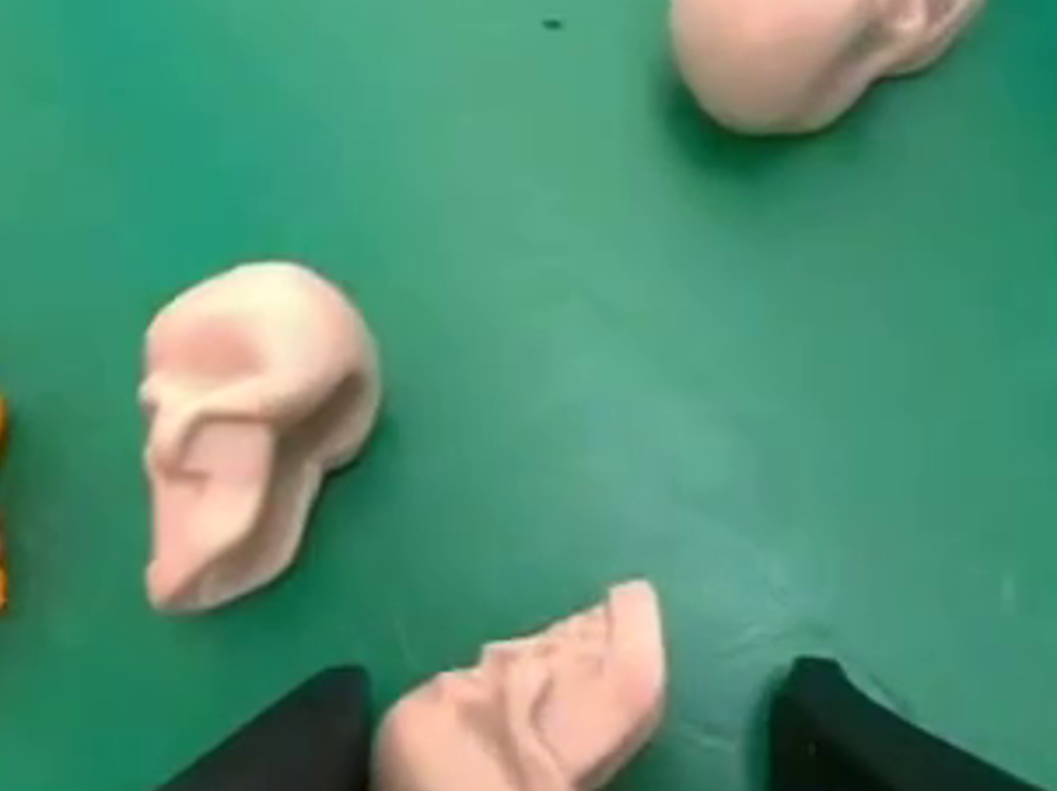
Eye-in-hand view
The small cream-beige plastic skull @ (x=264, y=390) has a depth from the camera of 10 cm.
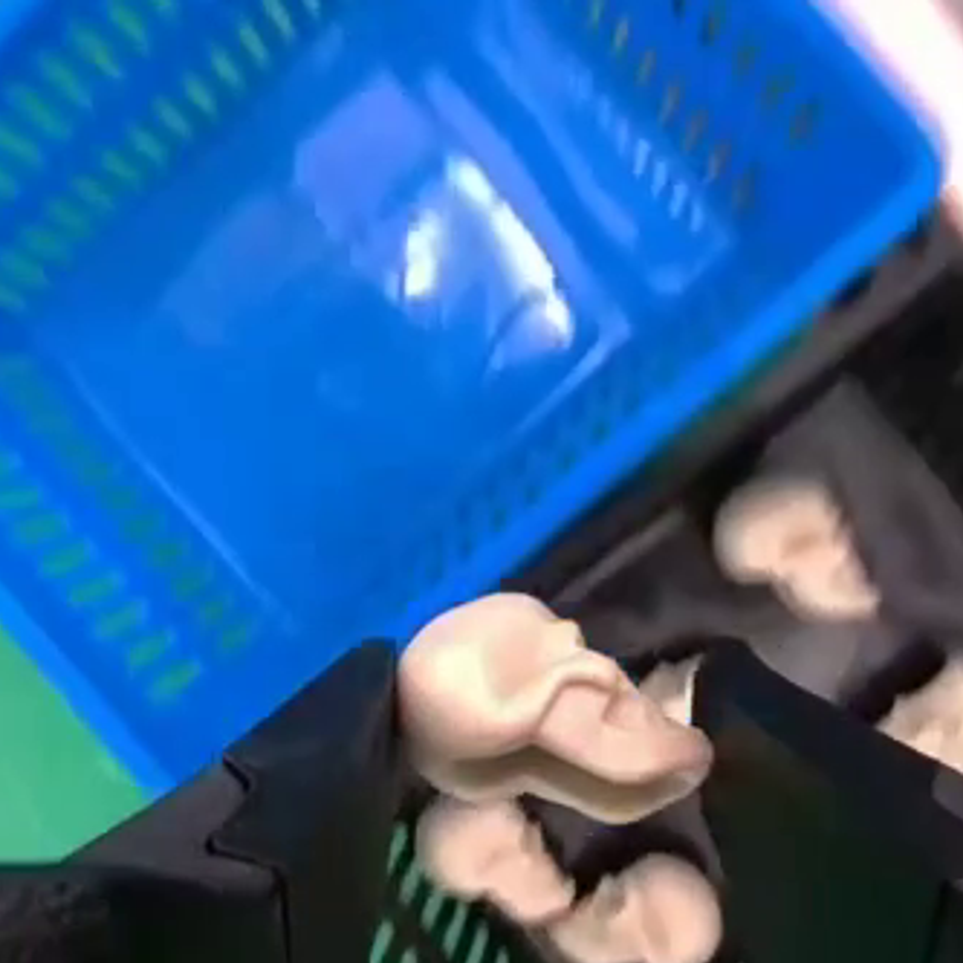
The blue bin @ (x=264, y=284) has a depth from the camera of 19 cm.
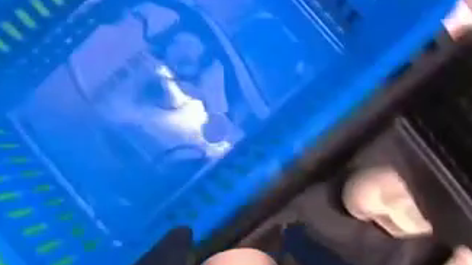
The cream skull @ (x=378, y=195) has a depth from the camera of 18 cm.
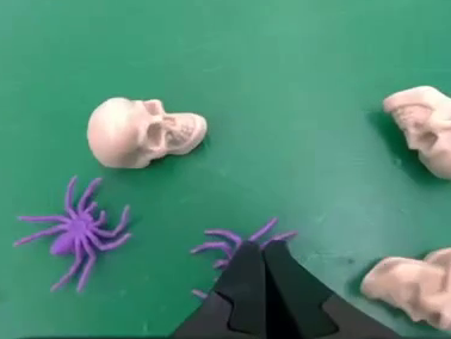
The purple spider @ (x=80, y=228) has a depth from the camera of 11 cm.
